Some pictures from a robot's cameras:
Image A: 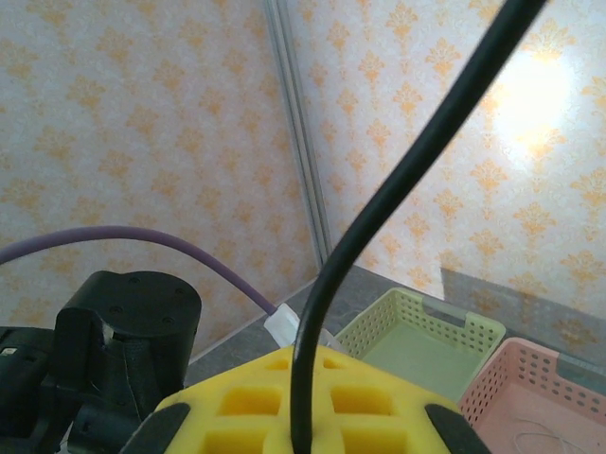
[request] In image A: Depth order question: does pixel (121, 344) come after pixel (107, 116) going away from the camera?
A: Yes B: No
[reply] B: No
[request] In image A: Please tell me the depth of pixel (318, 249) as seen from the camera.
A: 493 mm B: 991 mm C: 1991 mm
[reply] B: 991 mm
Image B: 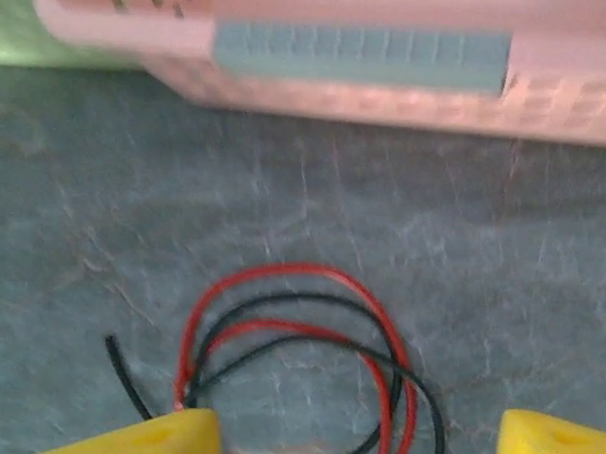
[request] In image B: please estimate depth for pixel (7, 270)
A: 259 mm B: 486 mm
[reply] A: 259 mm
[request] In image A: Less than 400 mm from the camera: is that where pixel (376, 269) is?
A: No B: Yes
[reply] A: No
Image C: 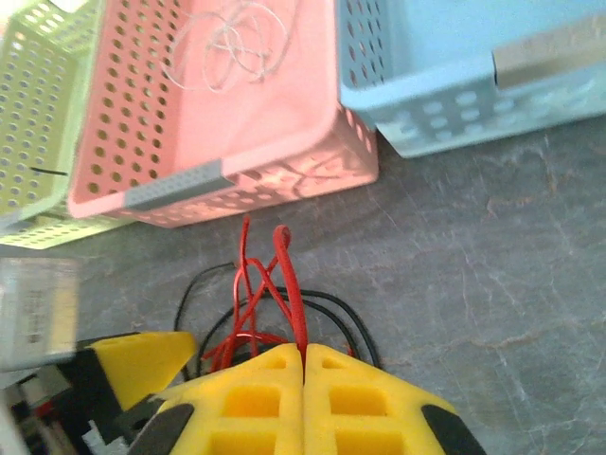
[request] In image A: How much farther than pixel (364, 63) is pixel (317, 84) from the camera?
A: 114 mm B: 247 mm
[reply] A: 114 mm
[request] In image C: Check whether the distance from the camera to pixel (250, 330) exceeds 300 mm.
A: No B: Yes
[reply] A: No
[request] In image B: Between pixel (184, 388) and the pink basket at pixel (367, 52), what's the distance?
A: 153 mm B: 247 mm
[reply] A: 153 mm
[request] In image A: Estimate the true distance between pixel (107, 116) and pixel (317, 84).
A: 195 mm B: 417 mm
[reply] B: 417 mm
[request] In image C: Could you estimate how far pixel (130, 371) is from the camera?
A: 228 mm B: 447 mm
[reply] A: 228 mm
